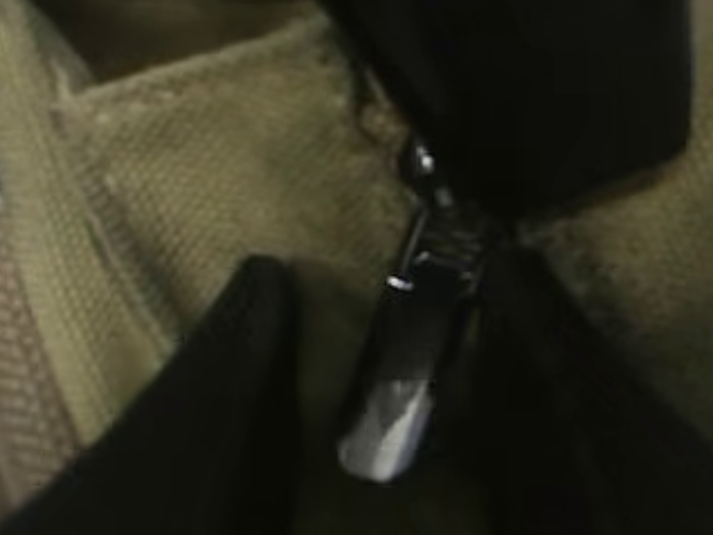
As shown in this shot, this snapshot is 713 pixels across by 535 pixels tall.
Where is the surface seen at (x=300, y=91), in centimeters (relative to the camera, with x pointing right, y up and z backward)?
(-0.6, 1.9, -11.5)

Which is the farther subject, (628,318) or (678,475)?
(628,318)

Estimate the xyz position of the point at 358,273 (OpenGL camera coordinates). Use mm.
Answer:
(0, -1, -114)

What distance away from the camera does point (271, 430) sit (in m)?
0.102

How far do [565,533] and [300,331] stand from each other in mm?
41

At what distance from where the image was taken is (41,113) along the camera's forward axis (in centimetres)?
11.2

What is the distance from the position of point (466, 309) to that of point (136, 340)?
0.033 m

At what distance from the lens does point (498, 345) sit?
0.107 meters

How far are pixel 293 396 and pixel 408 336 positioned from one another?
0.014 meters

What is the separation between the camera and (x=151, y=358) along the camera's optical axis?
0.367 ft

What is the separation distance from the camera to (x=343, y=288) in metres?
0.114

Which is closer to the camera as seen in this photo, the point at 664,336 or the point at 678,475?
the point at 678,475

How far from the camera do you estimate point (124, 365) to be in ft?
0.369

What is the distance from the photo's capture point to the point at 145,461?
84 millimetres

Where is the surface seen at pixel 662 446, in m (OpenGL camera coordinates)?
(0.023, -0.013, -0.083)

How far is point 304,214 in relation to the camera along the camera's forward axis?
0.379 ft

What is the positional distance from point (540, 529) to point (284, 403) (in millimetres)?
27

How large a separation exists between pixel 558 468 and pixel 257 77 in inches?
2.04

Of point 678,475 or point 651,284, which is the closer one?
point 678,475

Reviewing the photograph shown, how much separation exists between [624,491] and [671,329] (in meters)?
0.035

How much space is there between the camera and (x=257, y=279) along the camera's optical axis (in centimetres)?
11.3
